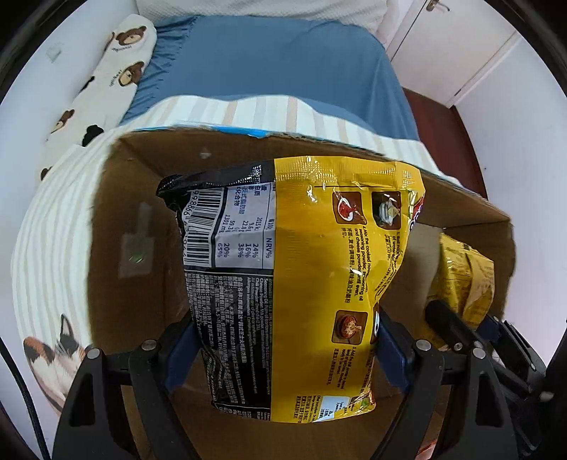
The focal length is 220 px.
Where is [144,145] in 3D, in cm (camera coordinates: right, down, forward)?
(-8.2, -6.0, 9.2)

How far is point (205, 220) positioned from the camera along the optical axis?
3.59 inches

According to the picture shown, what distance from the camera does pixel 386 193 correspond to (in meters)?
0.092

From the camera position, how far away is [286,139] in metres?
0.092

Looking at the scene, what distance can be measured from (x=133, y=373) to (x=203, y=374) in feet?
0.540

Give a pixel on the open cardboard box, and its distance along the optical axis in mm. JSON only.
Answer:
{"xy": [117, 255], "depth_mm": 107}

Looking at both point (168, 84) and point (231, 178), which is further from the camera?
point (168, 84)

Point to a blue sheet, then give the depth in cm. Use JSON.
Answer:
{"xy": [276, 64], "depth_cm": 70.8}

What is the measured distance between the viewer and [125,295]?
118 mm

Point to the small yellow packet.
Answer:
(468, 280)

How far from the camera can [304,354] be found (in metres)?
0.092

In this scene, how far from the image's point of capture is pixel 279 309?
0.091 meters

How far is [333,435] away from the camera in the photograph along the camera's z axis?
152 mm

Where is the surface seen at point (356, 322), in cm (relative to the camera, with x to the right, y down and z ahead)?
(3.0, 3.2, 9.0)

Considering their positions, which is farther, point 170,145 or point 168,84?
point 168,84

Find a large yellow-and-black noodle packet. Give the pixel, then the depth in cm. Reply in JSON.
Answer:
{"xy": [312, 276], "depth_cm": 8.9}

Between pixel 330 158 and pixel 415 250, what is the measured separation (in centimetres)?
17.5

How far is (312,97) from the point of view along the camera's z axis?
0.674m

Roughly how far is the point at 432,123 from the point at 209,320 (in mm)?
2146

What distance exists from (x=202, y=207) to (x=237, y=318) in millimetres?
53

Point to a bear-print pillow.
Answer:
[106, 78]

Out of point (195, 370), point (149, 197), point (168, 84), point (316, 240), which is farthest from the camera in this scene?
point (168, 84)
